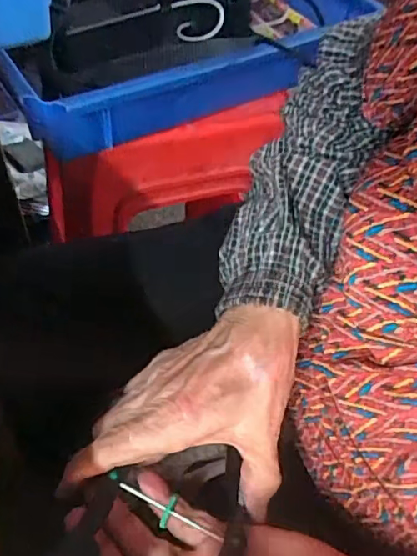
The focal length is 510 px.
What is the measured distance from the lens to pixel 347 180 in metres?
0.325

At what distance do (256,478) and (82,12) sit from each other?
1.795 feet

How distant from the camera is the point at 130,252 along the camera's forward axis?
0.508m

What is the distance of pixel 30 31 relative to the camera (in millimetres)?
379

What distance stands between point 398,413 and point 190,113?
1.332ft

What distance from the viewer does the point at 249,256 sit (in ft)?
1.013

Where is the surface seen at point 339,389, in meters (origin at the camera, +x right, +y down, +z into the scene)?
(0.074, 0.064, 0.289)

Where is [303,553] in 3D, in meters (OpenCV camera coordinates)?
(0.047, 0.137, 0.251)

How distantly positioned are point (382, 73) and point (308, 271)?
0.122 metres

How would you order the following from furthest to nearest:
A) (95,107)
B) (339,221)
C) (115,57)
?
(115,57), (95,107), (339,221)

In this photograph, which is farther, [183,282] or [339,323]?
[183,282]

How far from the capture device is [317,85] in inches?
14.02

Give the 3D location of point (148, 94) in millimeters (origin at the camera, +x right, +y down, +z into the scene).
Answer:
(-58, -175, 487)

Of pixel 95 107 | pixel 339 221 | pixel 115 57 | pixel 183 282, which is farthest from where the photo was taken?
pixel 115 57

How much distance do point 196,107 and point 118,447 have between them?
397mm

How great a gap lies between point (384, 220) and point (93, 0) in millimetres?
522

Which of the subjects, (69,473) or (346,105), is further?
(346,105)

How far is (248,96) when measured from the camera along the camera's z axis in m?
0.587

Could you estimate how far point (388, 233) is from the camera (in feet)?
0.794

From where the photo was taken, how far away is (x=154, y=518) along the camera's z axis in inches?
10.71

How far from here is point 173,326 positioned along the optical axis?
1.690ft

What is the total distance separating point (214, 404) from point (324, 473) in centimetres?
10.9
